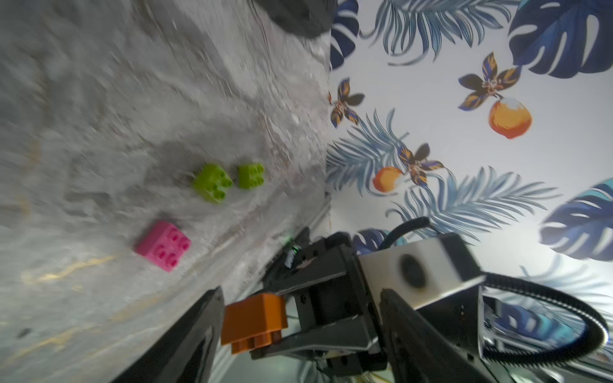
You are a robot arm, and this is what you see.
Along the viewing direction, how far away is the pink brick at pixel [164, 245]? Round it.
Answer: Depth: 20 centimetres.
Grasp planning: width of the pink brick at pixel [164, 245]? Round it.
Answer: My estimate is 4 centimetres.
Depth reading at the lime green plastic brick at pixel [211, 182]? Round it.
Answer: The lime green plastic brick at pixel [211, 182] sits about 23 centimetres away.
